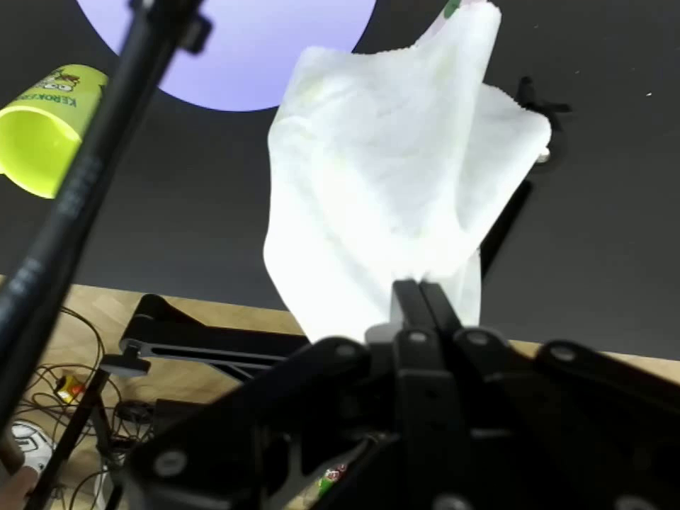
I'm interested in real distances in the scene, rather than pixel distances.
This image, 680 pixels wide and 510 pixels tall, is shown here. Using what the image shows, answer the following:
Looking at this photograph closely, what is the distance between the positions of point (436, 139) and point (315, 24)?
0.300 metres

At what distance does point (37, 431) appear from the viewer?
224.2cm

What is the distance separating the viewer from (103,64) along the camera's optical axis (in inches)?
18.39

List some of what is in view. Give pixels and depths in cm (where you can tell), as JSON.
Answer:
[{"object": "white cloth", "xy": [376, 166]}, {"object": "tabletop", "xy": [649, 248], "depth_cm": 57.0}]

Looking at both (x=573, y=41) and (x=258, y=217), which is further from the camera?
(x=258, y=217)

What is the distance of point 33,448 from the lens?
2.318 metres

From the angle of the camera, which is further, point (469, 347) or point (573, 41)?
point (573, 41)

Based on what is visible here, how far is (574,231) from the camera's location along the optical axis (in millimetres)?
561

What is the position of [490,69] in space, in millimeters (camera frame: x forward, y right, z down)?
(454, 130, -161)

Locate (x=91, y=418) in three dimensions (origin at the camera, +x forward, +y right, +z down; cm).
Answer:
(194.6, -94.4, 62.4)

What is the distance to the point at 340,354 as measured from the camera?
0.388 ft

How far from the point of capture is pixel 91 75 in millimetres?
460

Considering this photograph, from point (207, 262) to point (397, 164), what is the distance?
469 mm

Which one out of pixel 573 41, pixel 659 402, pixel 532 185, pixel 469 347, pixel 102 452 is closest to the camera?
pixel 659 402

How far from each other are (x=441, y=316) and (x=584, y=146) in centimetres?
42.3

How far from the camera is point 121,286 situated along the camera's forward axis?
2.126ft

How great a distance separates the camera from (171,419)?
6.753 feet

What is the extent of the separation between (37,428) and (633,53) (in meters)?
2.558
